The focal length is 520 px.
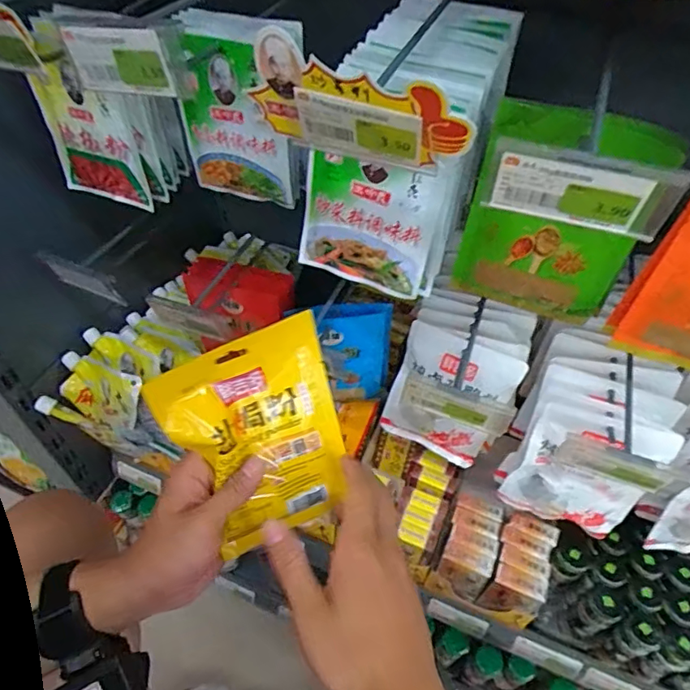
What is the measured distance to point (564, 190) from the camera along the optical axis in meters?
0.30

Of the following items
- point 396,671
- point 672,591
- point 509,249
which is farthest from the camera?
point 672,591

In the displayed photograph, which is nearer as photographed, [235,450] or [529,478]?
[235,450]

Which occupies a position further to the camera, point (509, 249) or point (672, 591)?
point (672, 591)

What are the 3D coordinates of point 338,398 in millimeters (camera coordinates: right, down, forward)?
(-8, 71, 698)

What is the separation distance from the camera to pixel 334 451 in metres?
0.43

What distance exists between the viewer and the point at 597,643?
0.66 meters

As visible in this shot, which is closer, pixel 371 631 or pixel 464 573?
pixel 371 631

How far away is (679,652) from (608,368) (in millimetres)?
348

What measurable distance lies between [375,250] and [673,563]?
1.838 feet

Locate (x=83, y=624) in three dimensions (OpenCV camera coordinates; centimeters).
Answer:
(-18.5, 19.8, 37.1)

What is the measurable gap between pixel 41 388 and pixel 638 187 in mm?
737

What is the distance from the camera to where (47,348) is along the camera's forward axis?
0.70 metres

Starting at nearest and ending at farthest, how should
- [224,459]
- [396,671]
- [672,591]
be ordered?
[396,671] < [224,459] < [672,591]

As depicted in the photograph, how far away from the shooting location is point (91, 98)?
48.5 centimetres

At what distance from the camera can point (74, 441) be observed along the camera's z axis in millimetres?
786

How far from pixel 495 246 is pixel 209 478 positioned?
0.29 metres

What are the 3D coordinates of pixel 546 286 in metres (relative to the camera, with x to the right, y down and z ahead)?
(0.169, -0.049, 0.440)

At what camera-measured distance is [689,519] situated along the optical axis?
542 millimetres

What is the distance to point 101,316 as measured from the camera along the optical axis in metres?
0.78

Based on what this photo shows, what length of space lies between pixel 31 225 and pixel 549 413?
60.6 cm

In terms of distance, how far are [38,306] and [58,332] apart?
5.2cm

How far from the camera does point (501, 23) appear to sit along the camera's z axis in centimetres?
46.9
